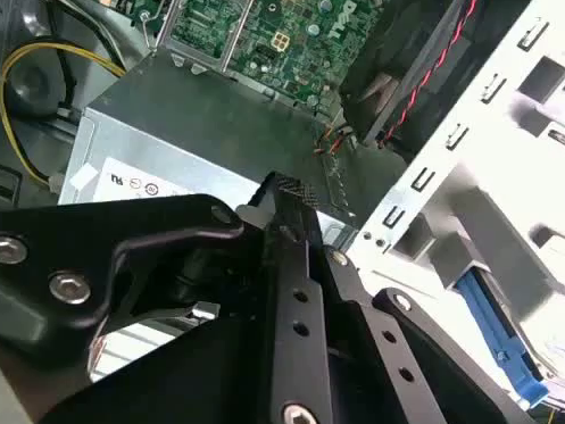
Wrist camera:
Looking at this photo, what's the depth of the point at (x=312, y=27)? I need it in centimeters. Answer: 31.1
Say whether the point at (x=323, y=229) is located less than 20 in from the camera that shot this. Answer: yep
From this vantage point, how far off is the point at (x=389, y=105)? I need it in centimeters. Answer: 19.7
